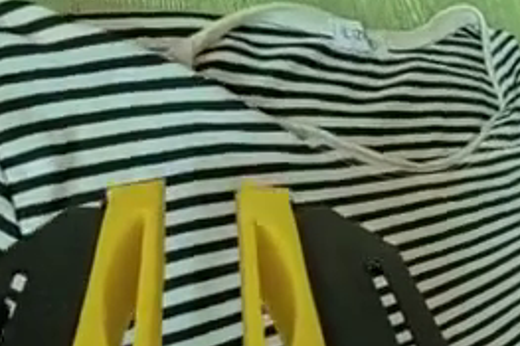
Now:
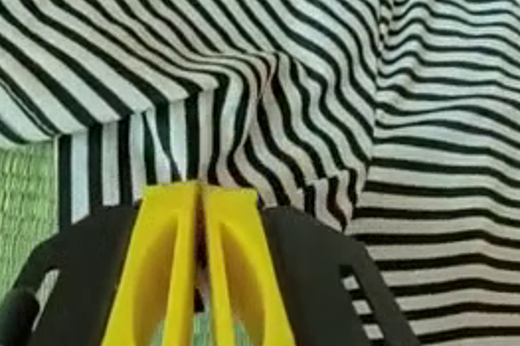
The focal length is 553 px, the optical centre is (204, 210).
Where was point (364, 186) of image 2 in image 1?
hidden
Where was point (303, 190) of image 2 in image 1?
hidden
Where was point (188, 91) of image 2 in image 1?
moved
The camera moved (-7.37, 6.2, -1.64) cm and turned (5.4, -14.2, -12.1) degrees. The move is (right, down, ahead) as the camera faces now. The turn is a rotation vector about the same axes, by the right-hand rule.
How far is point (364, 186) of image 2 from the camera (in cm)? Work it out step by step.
Same point in image 1: hidden, so can't triangulate
Estimated depth ≈ 23.9 cm
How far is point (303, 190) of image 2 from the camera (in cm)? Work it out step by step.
Same point in image 1: hidden, so can't triangulate
Estimated depth ≈ 22.2 cm
